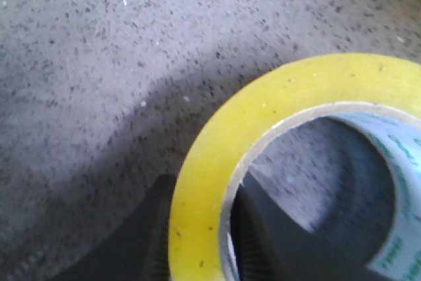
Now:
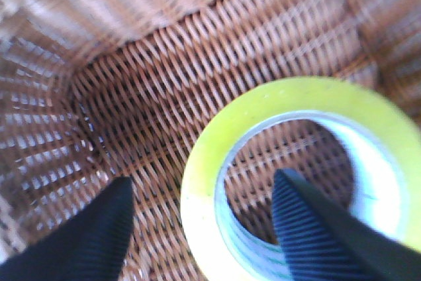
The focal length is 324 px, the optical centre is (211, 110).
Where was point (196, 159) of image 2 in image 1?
moved
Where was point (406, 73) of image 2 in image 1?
out of view
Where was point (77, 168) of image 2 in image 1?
out of view
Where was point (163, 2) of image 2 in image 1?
out of view
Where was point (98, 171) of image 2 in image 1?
out of view
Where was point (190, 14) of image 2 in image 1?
out of view
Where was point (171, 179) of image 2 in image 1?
out of view
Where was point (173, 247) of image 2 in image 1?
out of view
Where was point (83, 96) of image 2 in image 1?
out of view
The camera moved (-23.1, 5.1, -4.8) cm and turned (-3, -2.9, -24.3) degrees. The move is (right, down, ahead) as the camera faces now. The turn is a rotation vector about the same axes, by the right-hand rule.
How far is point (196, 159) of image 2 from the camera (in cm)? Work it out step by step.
In image 1: it moved, so can't triangulate
Depth ≈ 16.1 cm
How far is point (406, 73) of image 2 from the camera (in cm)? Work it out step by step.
In image 1: out of view, so can't triangulate
Depth ≈ 16.6 cm
